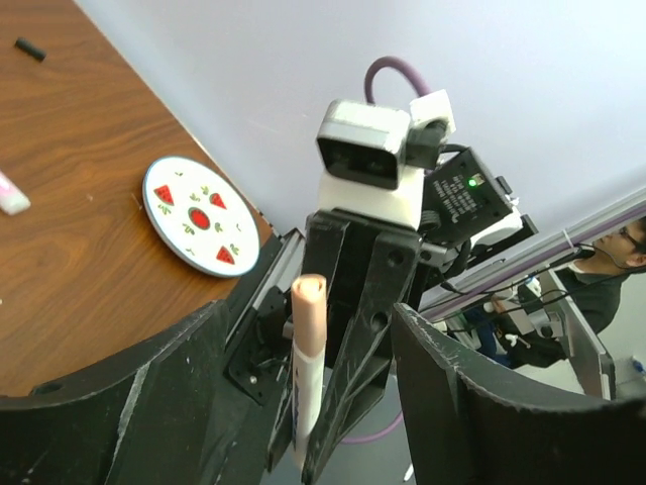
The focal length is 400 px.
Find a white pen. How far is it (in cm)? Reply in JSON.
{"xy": [308, 290], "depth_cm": 13.7}
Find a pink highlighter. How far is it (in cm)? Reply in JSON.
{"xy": [14, 201], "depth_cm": 37.1}
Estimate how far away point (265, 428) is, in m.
0.478
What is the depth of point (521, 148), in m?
0.658
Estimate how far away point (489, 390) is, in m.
0.071
